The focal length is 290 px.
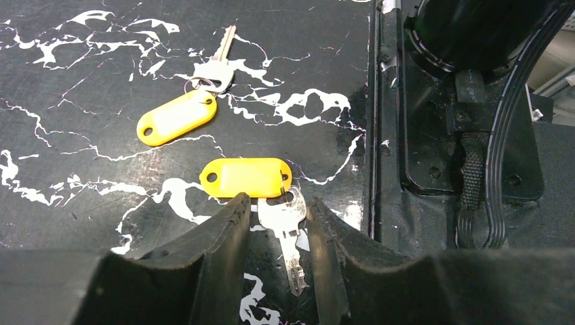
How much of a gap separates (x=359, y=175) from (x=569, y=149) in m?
0.117

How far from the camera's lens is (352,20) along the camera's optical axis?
197 mm

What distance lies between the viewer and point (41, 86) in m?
0.185

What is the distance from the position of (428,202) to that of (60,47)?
252mm

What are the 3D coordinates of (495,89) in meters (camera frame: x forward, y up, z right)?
(0.167, 0.044, 0.123)

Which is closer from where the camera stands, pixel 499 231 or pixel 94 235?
pixel 499 231

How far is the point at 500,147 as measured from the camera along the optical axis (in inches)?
5.52

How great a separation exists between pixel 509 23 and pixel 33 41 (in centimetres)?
28.5

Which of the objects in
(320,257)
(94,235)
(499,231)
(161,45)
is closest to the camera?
(320,257)

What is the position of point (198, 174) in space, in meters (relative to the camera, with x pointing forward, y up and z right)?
(0.161, -0.005, -0.046)

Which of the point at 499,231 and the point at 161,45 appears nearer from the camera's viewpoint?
the point at 499,231

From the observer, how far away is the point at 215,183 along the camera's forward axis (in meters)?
0.155

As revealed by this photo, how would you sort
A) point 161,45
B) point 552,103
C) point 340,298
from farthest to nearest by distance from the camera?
point 552,103
point 161,45
point 340,298

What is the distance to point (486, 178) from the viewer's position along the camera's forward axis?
140mm

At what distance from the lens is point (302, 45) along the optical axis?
0.190m

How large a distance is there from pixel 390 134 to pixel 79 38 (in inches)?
8.46

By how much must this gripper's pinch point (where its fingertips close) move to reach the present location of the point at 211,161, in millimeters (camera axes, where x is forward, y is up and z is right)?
(14, 20, -37)

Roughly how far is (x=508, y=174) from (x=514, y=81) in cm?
4.7

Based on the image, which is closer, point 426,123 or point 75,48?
point 426,123

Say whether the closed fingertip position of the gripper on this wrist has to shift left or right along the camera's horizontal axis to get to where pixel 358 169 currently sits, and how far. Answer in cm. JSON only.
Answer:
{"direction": "right", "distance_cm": 4.4}

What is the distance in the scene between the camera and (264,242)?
0.148 meters

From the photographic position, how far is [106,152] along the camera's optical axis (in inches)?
6.61

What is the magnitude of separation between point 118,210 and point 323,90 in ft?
0.440

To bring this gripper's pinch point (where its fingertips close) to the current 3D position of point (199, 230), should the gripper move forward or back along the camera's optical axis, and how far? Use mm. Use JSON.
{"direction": "back", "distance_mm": 54}

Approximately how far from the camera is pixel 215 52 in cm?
18.9

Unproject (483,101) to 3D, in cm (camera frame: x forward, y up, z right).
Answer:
(16.0, 3.5, 11.1)

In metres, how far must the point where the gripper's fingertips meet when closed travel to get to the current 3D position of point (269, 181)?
0.011
